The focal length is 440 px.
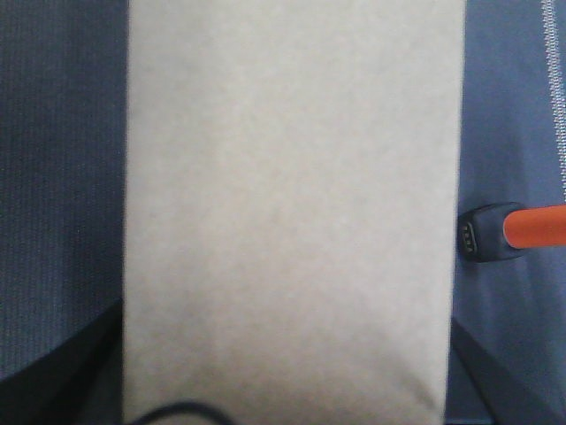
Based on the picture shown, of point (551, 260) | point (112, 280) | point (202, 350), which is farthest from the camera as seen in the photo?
point (551, 260)

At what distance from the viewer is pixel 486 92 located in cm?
37.8

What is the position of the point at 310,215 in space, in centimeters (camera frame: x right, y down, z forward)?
(0.6, 0.3, 7.2)

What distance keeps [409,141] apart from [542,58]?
15.81 inches

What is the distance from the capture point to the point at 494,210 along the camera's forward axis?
1.120 feet

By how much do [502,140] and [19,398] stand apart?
0.41 meters

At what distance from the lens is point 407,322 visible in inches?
2.88

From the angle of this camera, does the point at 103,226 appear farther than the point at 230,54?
Yes

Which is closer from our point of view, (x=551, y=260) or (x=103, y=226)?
(x=103, y=226)

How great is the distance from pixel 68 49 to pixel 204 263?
7.07 inches

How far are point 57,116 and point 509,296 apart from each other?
34.5 cm

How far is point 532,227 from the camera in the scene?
0.33 m

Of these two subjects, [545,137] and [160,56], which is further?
[545,137]

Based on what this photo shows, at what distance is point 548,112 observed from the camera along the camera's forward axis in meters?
0.42

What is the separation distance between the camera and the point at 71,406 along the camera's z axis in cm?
7.2

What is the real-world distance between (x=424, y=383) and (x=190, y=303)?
0.134 feet

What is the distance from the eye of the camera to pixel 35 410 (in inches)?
2.43

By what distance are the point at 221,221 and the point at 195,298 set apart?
0.53 inches

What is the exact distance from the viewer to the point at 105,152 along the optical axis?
22.3cm

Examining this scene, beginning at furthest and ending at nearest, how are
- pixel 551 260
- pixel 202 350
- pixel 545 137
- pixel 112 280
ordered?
pixel 545 137 > pixel 551 260 > pixel 112 280 > pixel 202 350

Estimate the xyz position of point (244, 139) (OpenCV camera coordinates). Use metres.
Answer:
(-0.005, -0.009, 0.073)

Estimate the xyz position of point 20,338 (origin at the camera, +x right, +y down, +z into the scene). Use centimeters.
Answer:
(-11.0, 6.2, 19.1)

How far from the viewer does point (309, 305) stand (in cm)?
7.2
